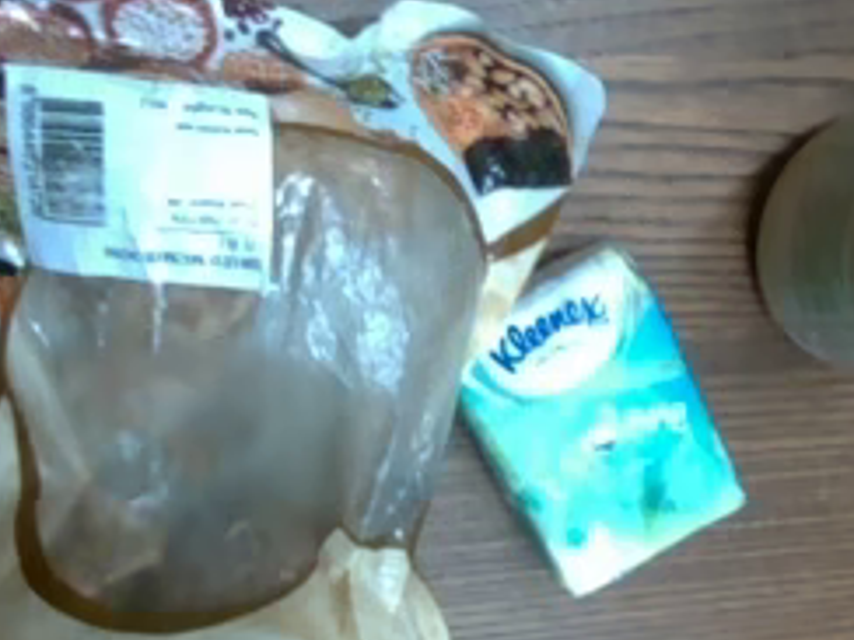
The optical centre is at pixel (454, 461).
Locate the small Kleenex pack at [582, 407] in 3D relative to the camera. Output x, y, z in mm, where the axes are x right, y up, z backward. (31, 13, -275)
